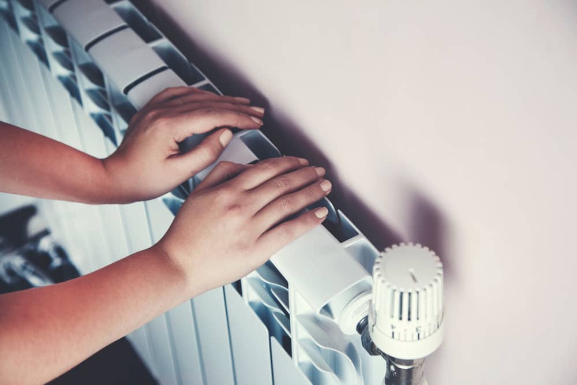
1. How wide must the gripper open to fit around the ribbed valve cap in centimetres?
4.6 cm
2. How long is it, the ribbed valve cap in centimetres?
7.6 cm
